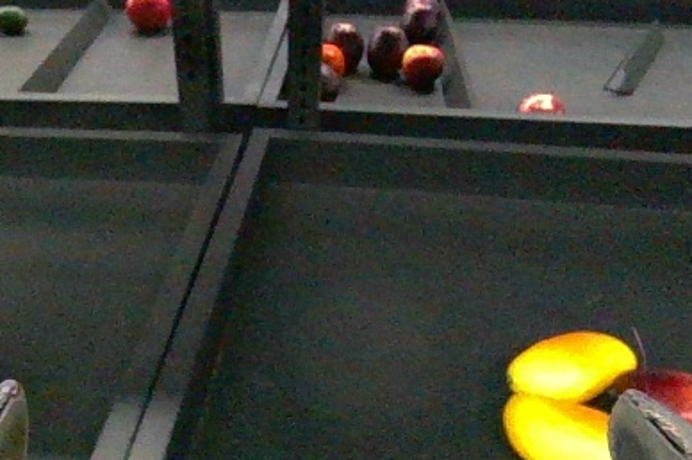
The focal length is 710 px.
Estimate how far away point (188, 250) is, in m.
0.717
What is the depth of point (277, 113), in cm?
92.0
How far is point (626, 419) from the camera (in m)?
0.097
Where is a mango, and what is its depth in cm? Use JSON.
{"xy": [569, 368], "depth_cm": 58.3}
